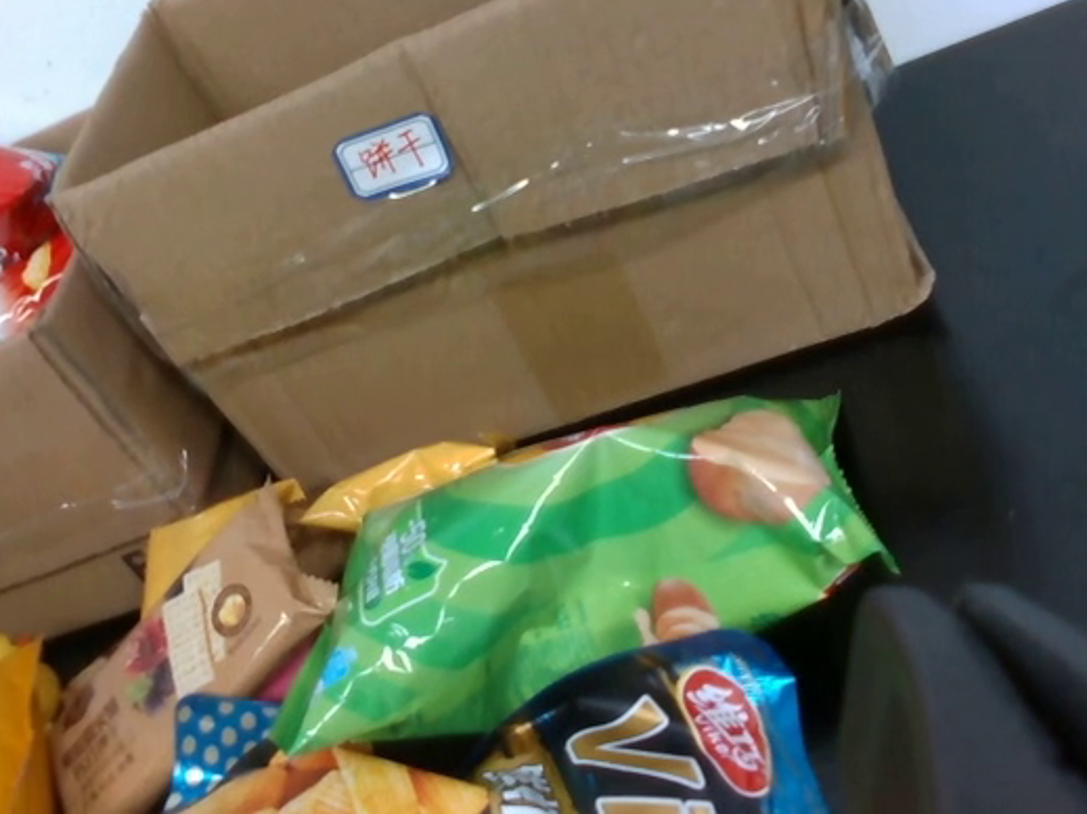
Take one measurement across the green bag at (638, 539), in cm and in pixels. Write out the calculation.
Real size ≈ 17.2 cm
Edge pixels: (307, 668), (836, 463)
Size in pixels = √((836 − 307)² + (668 − 463)²) = 567 px
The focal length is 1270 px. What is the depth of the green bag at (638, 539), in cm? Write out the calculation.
Distance = focal length × real size / size in pixels = 1270 × 17.2 / 567 = 38.5 cm
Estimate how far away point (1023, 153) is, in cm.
51.1
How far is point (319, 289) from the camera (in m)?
0.484
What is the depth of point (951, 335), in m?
0.454
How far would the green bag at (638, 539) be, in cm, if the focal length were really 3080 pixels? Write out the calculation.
Distance = focal length × real size / size in pixels = 3080 × 17.2 / 567 = 93.4 cm
